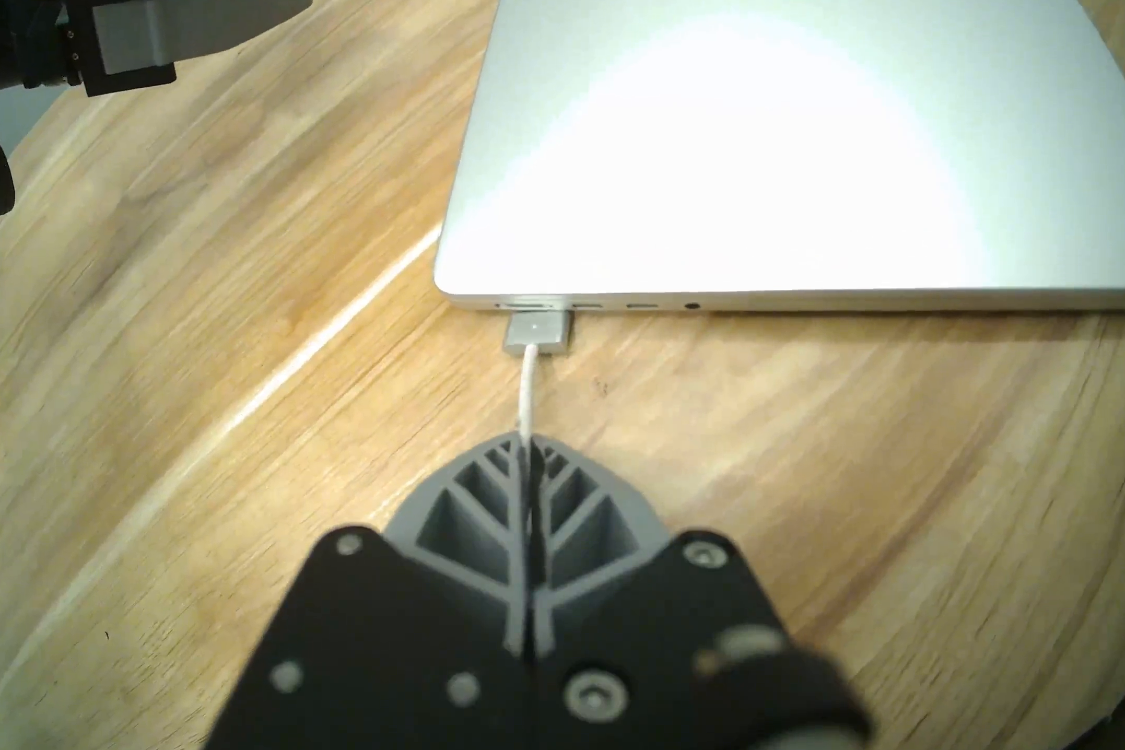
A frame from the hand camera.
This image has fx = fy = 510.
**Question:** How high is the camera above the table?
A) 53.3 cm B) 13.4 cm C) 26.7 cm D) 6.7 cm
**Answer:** B

